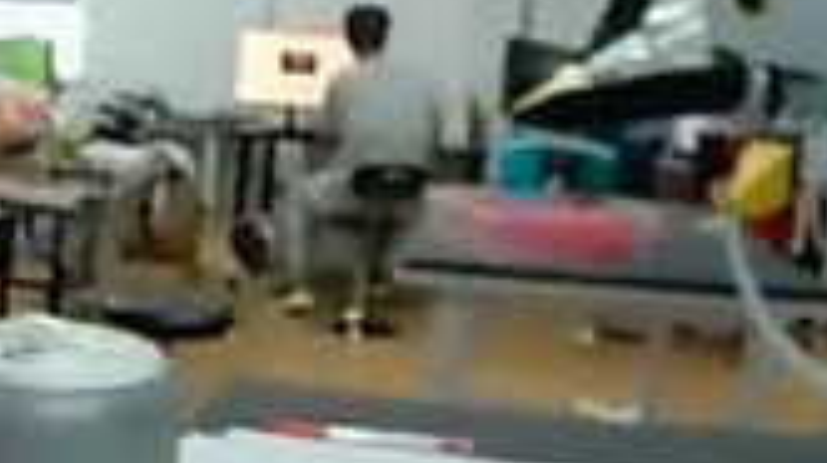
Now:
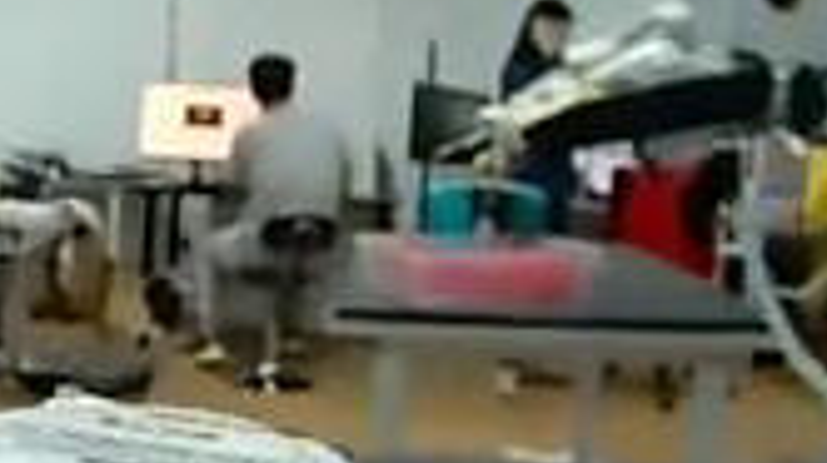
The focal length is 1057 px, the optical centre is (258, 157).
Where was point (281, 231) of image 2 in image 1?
[371, 179]
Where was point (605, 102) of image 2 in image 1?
[591, 90]
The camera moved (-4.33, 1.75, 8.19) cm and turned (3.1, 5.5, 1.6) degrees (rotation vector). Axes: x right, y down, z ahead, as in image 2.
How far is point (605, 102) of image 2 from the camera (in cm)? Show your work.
Same point in image 1: (591, 90)
Lens distortion: too large to triangulate
Depth by eye: about 49.9 cm
